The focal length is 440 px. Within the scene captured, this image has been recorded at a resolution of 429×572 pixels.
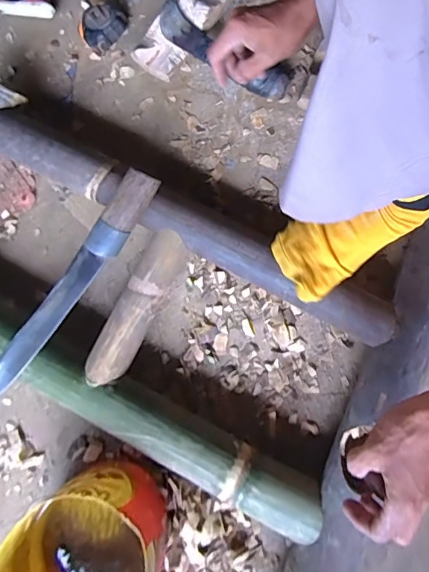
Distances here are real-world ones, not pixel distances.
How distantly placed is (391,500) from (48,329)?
395mm

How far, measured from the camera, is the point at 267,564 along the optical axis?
59.9 centimetres

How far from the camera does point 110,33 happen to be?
0.597 meters

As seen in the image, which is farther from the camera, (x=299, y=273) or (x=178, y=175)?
(x=178, y=175)

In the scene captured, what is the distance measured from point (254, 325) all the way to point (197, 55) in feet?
1.217

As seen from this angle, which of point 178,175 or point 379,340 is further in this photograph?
point 178,175

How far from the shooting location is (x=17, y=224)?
25.82 inches

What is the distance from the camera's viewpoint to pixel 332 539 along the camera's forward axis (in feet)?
1.719

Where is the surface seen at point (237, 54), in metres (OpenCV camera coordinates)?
(0.023, -0.252, 0.435)

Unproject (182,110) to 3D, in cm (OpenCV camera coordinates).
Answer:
(-4.8, -25.7, 60.9)

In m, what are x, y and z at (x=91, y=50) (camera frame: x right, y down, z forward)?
(-0.182, -0.351, 0.624)

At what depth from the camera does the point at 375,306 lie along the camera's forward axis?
0.521 meters

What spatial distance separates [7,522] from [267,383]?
1.078 ft

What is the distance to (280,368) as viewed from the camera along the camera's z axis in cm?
60.0

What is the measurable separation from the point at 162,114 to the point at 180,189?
120 millimetres

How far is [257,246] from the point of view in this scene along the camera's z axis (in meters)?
0.538

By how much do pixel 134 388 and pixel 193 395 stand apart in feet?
0.237

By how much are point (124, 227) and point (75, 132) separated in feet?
0.674

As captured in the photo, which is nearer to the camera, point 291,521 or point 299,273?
point 299,273

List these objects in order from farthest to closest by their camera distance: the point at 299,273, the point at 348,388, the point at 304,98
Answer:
the point at 348,388 → the point at 304,98 → the point at 299,273

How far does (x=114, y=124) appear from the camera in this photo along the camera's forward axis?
2.064 feet

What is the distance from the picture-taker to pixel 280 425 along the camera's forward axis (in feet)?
1.960

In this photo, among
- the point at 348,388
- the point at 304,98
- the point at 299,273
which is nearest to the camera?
the point at 299,273
